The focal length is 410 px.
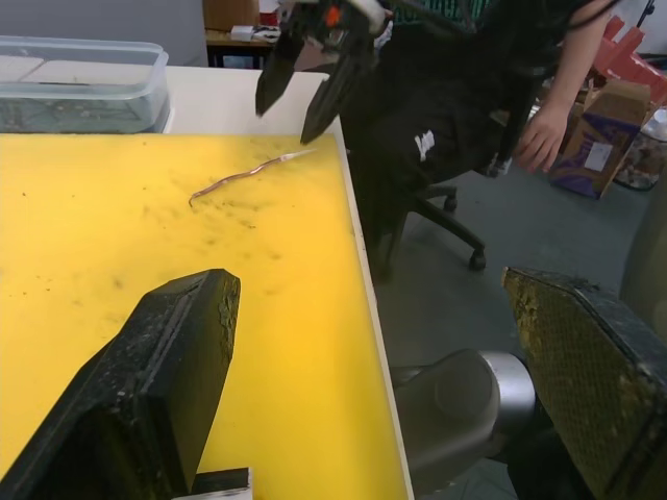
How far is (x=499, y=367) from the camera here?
1.144ft

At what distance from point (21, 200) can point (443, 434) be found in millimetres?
379

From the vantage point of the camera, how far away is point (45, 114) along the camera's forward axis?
0.360m

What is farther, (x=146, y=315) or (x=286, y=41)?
(x=286, y=41)

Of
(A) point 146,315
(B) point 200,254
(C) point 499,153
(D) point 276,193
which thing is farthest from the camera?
(C) point 499,153

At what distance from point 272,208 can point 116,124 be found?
0.626ft

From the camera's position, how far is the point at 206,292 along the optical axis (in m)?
0.079

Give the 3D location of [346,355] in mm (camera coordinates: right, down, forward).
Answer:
(5, 55, 217)

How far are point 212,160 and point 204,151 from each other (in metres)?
0.019

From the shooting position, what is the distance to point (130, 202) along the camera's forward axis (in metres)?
0.297

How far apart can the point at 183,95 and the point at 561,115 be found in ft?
2.345

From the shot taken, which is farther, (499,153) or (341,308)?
(499,153)

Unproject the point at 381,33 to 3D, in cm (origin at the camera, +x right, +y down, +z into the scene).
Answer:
(3.5, -16.7, 31.4)

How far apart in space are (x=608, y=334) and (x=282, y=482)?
146mm

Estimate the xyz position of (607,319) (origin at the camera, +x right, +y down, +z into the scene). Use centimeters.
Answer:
(4.5, 1.1, 6.8)

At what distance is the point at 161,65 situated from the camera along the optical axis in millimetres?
416

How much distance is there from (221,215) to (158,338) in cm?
24.0

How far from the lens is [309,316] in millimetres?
234

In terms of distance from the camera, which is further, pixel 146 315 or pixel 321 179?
pixel 321 179

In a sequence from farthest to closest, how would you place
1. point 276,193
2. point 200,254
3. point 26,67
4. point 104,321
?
point 26,67 > point 276,193 > point 200,254 > point 104,321

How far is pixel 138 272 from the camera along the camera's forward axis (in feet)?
0.806

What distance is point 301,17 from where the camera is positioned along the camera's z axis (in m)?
0.322

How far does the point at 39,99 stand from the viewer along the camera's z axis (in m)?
0.350
